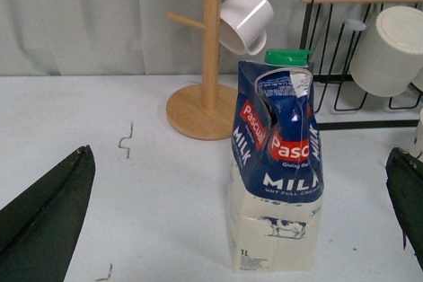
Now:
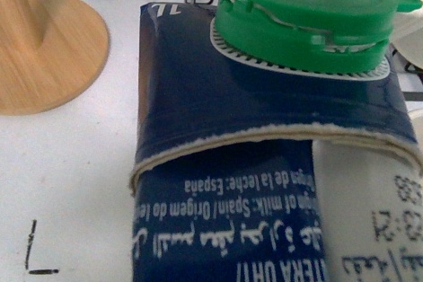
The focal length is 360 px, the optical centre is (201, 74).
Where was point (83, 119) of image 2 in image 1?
hidden
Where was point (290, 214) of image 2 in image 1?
on the gripper
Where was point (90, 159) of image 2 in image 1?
hidden
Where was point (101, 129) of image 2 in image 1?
hidden
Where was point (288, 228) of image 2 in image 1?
on the gripper
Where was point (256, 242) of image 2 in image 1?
on the gripper
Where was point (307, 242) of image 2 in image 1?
on the gripper
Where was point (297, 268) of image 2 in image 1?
on the gripper
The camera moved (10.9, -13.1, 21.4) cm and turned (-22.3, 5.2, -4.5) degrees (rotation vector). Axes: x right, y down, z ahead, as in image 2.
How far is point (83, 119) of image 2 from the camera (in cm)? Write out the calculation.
Match in image 1: hidden, so can't triangulate
Estimated depth ≈ 27.0 cm
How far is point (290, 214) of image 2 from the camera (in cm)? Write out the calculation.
Match in image 1: it moves with the camera, so can't triangulate
Estimated depth ≈ 6.0 cm
